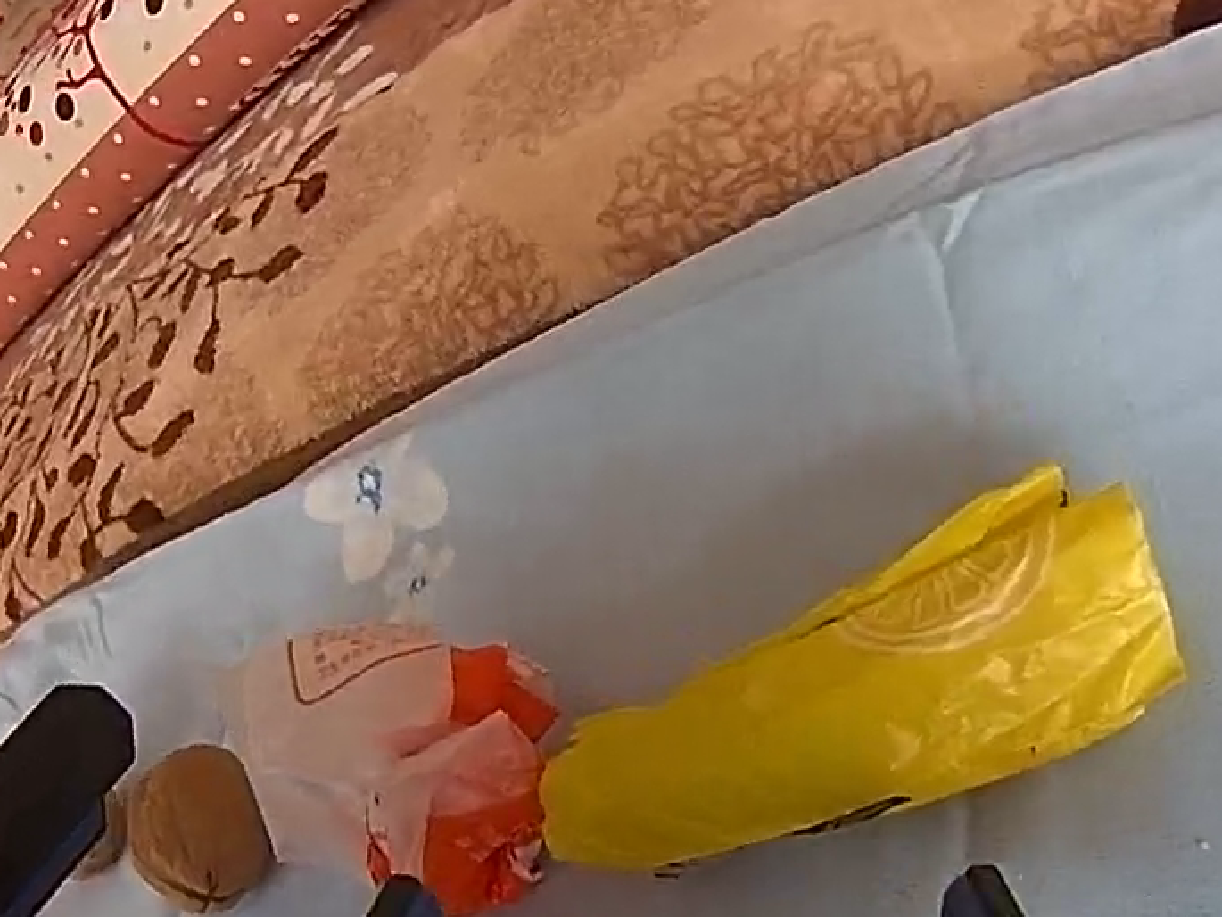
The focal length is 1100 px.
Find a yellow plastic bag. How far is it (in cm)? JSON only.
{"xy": [1021, 636], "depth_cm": 13.7}
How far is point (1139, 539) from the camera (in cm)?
13.3
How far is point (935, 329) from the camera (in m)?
0.188
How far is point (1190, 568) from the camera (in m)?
0.150
